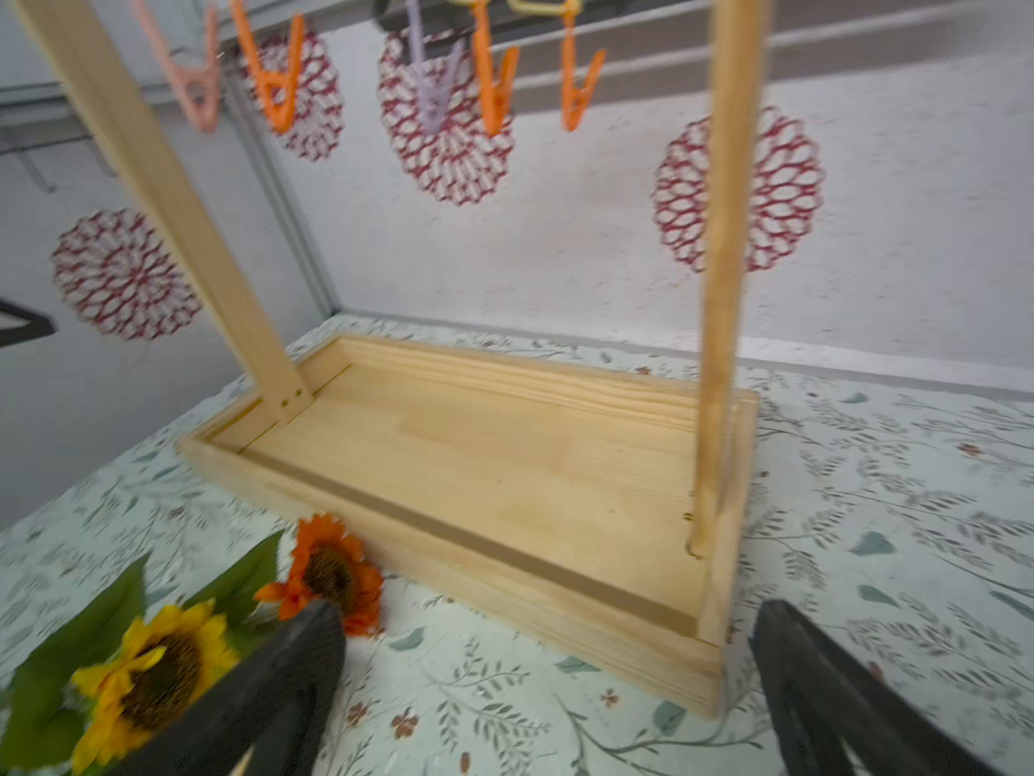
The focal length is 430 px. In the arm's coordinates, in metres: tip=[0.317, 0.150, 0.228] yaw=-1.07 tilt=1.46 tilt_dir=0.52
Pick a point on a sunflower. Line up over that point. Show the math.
Sunflower: pixel (331, 572)
Spot straight below the gripper: below the image
Gap right in the image: about -0.188 m
Gap up in the image: about 0.142 m
Image right, in the arm's axes = (cos(yaw), sin(yaw)) = (cos(-1.07), sin(-1.07)) = (0.480, -0.877)
Image up, in the arm's axes = (-sin(yaw), cos(yaw)) = (0.877, 0.480)
Move = gap right * image right + gap up * image up = -0.188 * (0.480, -0.877) + 0.142 * (0.877, 0.480) = (0.034, 0.233) m
Goal = tip + move = (0.317, 0.150) + (0.034, 0.233) = (0.351, 0.383) m
Length of the move = sqrt(0.034^2 + 0.233^2) = 0.235 m
Already lined up (within 0.02 m)? 0.235 >= 0.02, so no
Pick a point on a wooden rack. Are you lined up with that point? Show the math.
Wooden rack: pixel (547, 489)
Spot straight below the gripper: below the image
Gap right in the image: about -0.037 m
Gap up in the image: about 0.244 m
Image right, in the arm's axes = (cos(yaw), sin(yaw)) = (cos(-1.07), sin(-1.07)) = (0.480, -0.877)
Image up, in the arm's axes = (-sin(yaw), cos(yaw)) = (0.877, 0.480)
Move = gap right * image right + gap up * image up = -0.037 * (0.480, -0.877) + 0.244 * (0.877, 0.480) = (0.196, 0.150) m
Goal = tip + move = (0.317, 0.150) + (0.196, 0.150) = (0.513, 0.300) m
Length of the move = sqrt(0.196^2 + 0.150^2) = 0.247 m
Lined up (within 0.02 m)? 0.247 >= 0.02, so no
